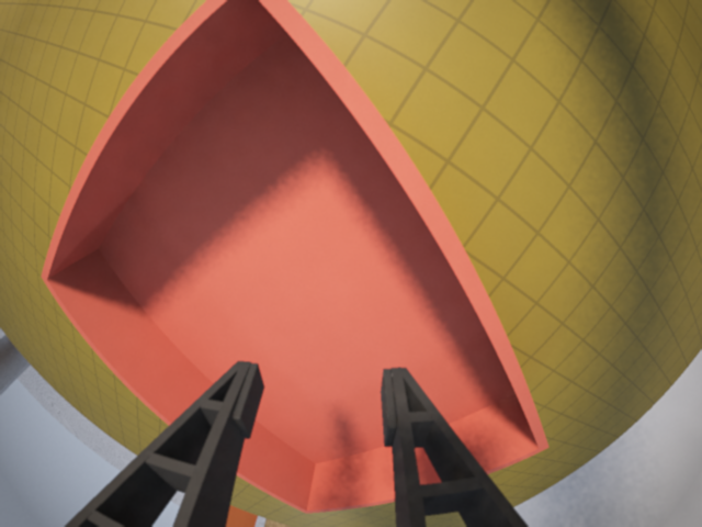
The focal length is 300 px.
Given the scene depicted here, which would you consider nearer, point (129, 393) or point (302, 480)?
point (302, 480)

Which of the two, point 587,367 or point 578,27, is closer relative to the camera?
point 578,27

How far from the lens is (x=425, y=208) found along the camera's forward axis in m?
0.08

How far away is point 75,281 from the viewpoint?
0.12m

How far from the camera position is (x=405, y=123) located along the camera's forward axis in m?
0.11

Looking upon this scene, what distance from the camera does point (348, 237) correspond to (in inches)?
5.12

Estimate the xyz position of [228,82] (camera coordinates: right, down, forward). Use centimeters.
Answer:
(-5.3, -7.9, 10.5)

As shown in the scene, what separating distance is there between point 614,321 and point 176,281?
277 millimetres

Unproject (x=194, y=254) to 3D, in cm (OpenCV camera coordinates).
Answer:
(-8.2, -0.5, 14.0)

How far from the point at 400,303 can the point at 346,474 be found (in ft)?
0.50

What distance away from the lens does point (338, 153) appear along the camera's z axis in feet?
0.38

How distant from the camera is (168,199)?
0.13 meters

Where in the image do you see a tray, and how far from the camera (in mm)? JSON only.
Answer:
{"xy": [281, 261], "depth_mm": 138}

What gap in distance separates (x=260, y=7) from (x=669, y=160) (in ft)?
0.73

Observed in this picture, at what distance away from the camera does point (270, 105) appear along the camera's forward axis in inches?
4.29

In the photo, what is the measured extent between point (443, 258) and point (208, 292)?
12.2cm

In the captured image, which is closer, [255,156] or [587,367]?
[255,156]

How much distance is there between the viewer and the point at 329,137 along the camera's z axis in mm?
113
